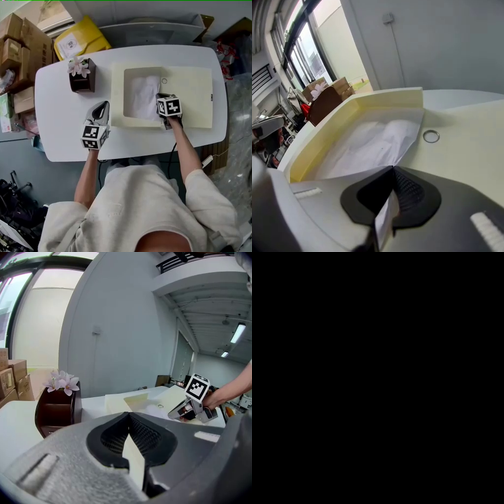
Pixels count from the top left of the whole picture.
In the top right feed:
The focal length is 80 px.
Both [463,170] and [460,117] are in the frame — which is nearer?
[463,170]

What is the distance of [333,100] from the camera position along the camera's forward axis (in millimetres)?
329

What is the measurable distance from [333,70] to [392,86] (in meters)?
1.297

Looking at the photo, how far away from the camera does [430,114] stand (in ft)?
0.512

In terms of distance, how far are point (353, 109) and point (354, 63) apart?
129.3 centimetres

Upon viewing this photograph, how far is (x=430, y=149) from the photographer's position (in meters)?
0.108

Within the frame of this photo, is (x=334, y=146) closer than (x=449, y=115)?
No

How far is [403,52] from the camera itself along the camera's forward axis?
0.540 m

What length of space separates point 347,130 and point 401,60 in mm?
765

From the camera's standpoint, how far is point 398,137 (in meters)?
0.142

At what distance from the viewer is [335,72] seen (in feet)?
4.450

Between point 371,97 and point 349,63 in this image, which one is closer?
point 371,97

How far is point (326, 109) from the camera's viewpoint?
0.313 meters

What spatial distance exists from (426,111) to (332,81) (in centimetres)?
191.3

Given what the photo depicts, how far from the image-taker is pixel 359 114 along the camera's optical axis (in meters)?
0.241

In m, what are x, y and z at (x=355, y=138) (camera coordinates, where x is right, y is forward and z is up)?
(-0.049, 0.175, -0.026)

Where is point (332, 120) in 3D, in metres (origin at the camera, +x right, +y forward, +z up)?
(-0.112, 0.195, 0.013)
